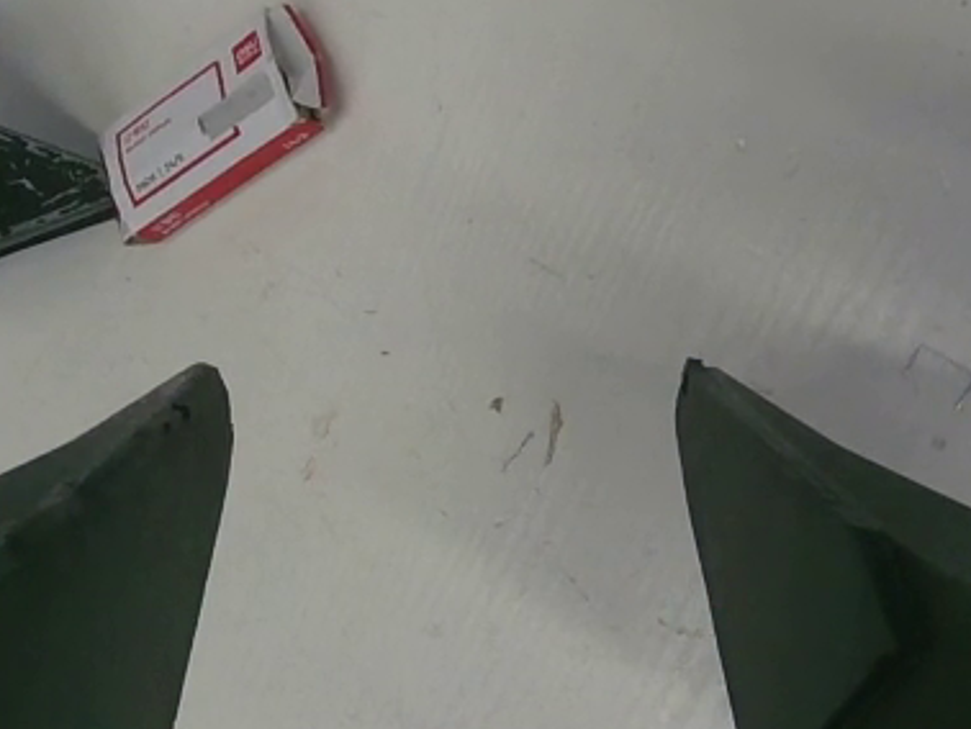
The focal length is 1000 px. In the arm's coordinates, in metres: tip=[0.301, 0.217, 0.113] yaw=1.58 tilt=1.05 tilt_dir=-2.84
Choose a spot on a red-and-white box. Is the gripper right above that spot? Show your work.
Red-and-white box: pixel (250, 98)
Spot straight below the gripper: (646, 376)
Error right in the picture ≈ -0.104 m
Error up in the picture ≈ 0.076 m
Picture right, in the arm's axes = (cos(yaw), sin(yaw)) = (cos(1.58), sin(1.58)) = (-0.009, 1.000)
Picture up, in the arm's axes = (-sin(yaw), cos(yaw)) = (-1.000, -0.009)
Move = error right × picture right + error up × picture up = -0.104 × (-0.009, 1.000) + 0.076 × (-1.000, -0.009) = (-0.075, -0.105) m
New position = tip + move = (0.301, 0.217) + (-0.075, -0.105) = (0.226, 0.112) m
Distance to move = √((-0.075)² + (-0.105)²) = 0.129 m
Lined up (within 0.02 m)? 0.129 ≥ 0.02, so no
